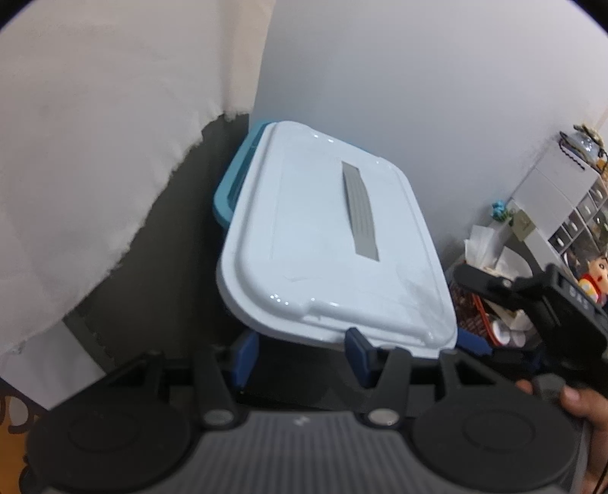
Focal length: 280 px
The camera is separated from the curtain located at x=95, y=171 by 6.6 cm.
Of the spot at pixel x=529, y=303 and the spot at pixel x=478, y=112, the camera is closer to the spot at pixel x=529, y=303.
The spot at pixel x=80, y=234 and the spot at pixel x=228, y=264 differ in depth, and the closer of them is the spot at pixel x=80, y=234.
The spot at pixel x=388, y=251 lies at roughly 20.6 cm from the camera.
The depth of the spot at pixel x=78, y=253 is 6.3 cm.
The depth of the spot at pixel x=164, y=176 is 12.7 cm.
